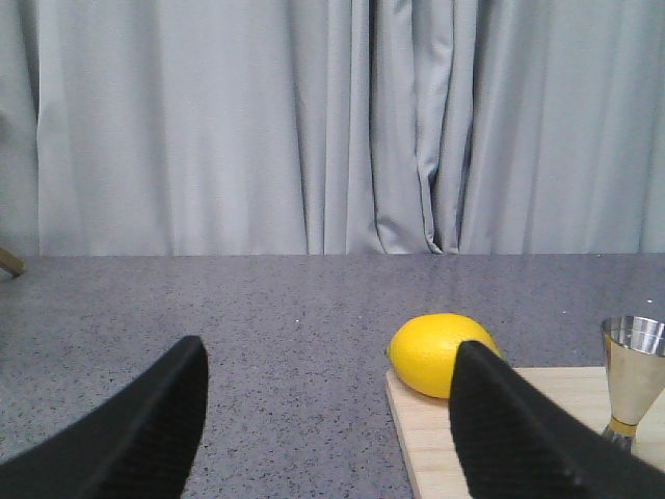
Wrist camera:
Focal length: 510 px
[request] can u tell if the jigger @ x=634, y=340 is left or right of gripper
[reply] right
[request] Still short of the jigger @ x=634, y=340 after the jaws advance 0.093 metres straight ahead?
[reply] yes
